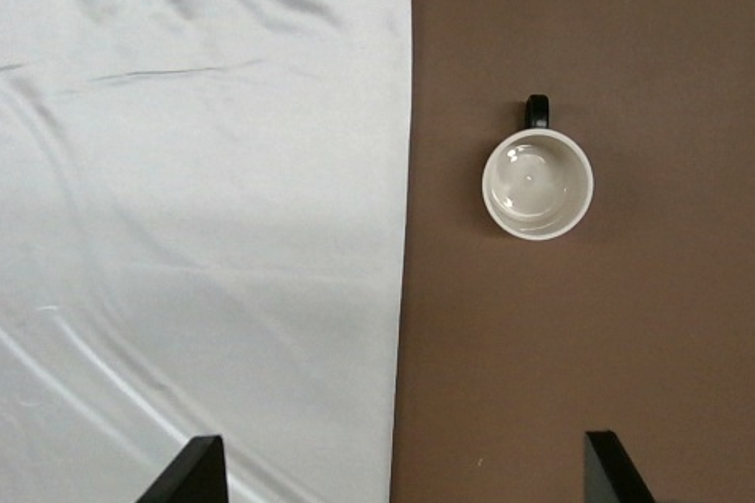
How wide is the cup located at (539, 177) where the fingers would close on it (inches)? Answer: 3.9 inches
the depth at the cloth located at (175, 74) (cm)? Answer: 60.4 centimetres
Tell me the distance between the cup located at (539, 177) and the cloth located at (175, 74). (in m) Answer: 0.374 metres
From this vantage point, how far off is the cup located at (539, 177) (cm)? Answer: 58.7 centimetres
